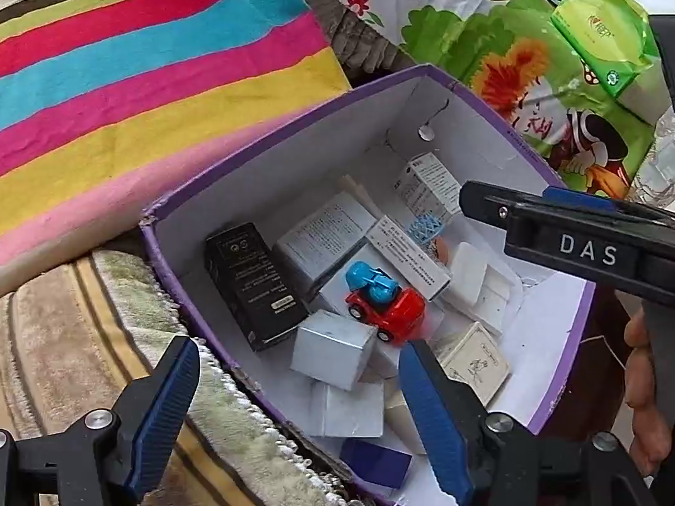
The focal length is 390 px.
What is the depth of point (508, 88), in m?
0.335
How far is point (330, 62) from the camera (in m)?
0.294
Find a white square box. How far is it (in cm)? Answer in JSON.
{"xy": [333, 350], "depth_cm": 23.5}
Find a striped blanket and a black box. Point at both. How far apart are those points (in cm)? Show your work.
Striped blanket: pixel (51, 45), depth ≈ 24.9 cm
Black box: pixel (254, 287), depth ≈ 26.1 cm
Offset across the image ≈ 26.5 cm
Depth offset = 26.1 - 24.9 = 1.2 cm
Straight-line distance = sqrt(offset across the image^2 + depth offset^2) = sqrt(26.5^2 + 1.2^2) = 26.5 cm
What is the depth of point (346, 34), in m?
1.014
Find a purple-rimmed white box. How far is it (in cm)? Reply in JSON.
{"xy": [278, 145], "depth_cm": 24.5}
